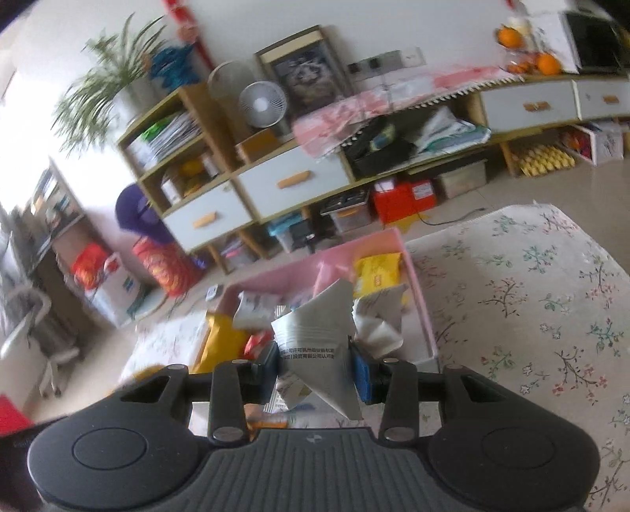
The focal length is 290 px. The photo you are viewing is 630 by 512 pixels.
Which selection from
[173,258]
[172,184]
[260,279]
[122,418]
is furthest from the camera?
[173,258]

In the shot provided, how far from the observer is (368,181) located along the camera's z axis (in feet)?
3.12

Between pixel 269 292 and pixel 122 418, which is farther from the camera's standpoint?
pixel 269 292

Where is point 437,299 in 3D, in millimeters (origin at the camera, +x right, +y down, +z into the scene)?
(124, 21, 283)

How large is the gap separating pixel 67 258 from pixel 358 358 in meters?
1.92

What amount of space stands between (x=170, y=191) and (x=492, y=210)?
1195 mm

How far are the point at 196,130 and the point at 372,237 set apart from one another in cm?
84.1

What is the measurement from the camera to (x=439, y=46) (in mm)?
809

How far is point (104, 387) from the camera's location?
3.539ft

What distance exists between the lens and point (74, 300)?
5.091ft

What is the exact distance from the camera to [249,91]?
872 mm

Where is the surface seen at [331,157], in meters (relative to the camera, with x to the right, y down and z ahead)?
(0.052, -0.400, 0.907)

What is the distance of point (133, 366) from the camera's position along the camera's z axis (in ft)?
1.46

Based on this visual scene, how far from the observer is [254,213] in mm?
1051

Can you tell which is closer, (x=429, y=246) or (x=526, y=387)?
(x=526, y=387)

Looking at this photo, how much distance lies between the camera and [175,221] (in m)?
1.07

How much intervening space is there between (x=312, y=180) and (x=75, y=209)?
154.4cm
